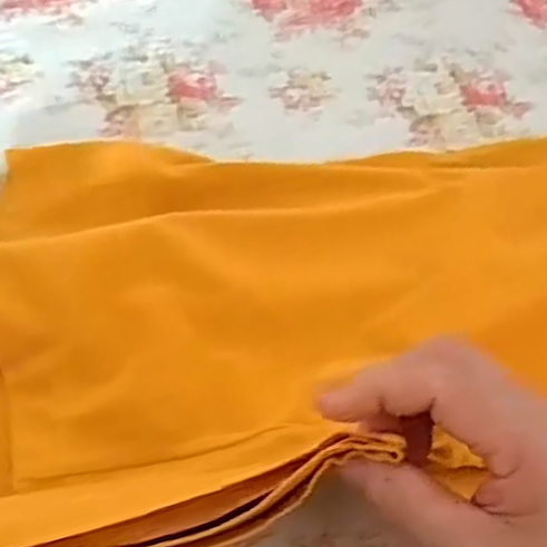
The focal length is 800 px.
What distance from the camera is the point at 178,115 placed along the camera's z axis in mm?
515

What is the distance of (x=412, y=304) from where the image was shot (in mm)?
402

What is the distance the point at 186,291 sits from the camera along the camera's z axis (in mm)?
410

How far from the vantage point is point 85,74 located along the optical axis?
53.4 centimetres

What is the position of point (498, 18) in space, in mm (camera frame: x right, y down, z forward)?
(153, -169, 549)

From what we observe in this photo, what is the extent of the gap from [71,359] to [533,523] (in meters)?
0.243

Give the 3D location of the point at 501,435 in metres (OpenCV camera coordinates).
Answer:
(0.078, 0.055, 0.261)

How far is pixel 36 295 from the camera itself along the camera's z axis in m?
0.409

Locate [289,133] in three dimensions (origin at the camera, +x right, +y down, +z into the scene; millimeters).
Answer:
(12, -83, 504)

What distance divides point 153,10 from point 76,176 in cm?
15.2

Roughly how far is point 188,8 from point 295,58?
8.1cm

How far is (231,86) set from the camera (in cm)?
52.6

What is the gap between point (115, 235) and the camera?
0.415 metres

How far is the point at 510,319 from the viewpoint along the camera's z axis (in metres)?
0.402

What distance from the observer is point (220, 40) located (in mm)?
544
